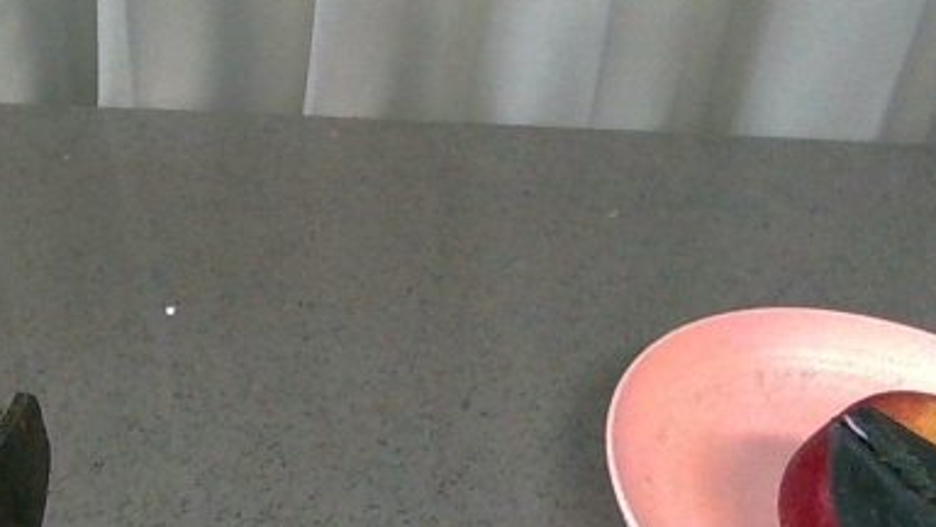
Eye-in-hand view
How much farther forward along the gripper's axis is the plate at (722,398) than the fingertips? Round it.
Around 28 centimetres
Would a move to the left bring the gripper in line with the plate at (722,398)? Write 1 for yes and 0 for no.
0
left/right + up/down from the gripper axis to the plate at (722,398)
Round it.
17 centimetres to the right, 23 centimetres down
